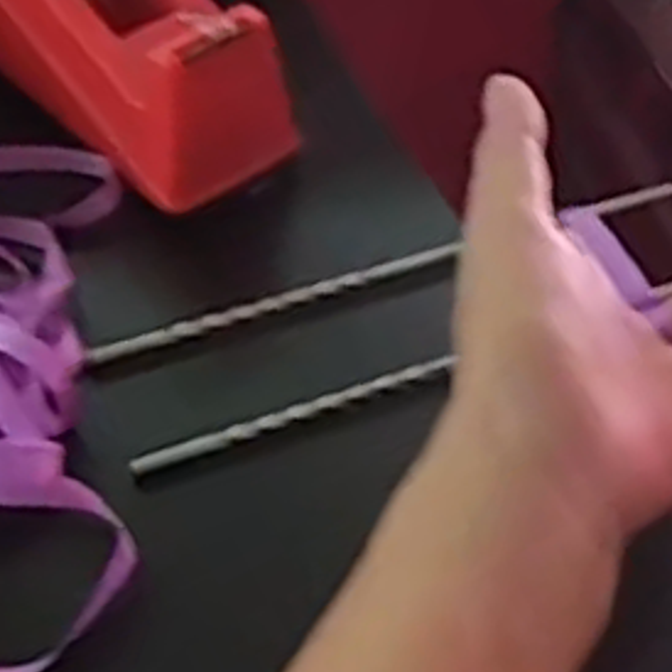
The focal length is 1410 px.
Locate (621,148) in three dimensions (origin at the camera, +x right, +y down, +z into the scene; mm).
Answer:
(166, -109, 819)

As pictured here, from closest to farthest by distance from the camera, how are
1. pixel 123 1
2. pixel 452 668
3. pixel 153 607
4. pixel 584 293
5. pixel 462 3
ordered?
pixel 452 668 < pixel 584 293 < pixel 153 607 < pixel 123 1 < pixel 462 3

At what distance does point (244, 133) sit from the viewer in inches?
20.11

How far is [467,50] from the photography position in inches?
34.33

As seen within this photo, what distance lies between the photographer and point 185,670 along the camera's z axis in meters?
0.402

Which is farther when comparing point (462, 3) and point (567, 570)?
point (462, 3)

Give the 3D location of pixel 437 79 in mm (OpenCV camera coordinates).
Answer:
(64, -161, 889)

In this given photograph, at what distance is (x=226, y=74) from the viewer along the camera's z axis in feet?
1.615

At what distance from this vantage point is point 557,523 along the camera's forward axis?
338mm

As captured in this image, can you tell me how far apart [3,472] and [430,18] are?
546mm

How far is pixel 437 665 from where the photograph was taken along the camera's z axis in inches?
12.52

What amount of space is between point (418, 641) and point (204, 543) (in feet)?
0.368

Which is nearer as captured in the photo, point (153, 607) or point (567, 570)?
point (567, 570)

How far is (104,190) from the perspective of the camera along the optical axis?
0.528 meters

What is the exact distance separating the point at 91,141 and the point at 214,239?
0.270ft

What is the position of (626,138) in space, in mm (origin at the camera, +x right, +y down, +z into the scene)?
(167, -113, 808)

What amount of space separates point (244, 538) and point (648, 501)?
125 millimetres

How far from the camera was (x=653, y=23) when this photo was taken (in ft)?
2.410

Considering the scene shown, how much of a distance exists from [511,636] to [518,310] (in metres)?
0.080

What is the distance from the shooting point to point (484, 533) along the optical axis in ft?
1.084

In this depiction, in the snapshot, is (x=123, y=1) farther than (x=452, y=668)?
Yes

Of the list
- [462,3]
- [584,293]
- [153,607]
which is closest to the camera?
[584,293]

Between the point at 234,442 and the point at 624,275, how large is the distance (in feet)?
0.494
